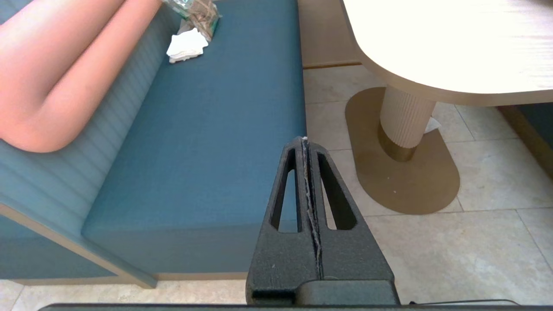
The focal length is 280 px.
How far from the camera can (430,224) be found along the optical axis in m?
0.99

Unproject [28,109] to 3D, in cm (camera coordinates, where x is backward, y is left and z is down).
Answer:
(-48.0, 43.4, -8.3)

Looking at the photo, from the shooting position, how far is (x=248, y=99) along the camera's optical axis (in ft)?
2.66

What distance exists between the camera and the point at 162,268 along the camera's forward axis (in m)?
0.81

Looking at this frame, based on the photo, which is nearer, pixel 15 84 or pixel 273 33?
pixel 15 84

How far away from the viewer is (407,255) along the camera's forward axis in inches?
36.65

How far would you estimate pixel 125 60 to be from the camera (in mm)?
754

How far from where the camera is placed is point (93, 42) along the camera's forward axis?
0.67 meters

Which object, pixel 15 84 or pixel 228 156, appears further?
pixel 228 156

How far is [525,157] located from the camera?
3.687 ft

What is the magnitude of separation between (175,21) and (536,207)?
1537 mm

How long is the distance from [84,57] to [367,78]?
1.30m

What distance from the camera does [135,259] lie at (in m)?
0.74

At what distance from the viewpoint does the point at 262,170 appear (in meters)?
0.65

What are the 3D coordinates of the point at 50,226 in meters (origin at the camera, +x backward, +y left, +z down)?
(-0.540, 0.446, 0.136)

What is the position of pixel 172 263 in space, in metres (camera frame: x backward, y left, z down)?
(-0.770, 0.294, 0.294)

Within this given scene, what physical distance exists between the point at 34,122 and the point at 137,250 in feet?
1.17

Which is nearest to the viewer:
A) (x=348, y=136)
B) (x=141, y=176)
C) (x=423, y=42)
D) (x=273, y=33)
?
(x=423, y=42)

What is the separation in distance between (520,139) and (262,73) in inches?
44.68

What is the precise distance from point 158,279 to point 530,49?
1066 mm

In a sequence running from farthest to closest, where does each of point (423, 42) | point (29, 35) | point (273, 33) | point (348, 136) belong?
point (348, 136) → point (273, 33) → point (29, 35) → point (423, 42)

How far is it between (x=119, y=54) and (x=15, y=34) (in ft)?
0.79

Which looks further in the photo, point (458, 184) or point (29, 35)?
point (458, 184)
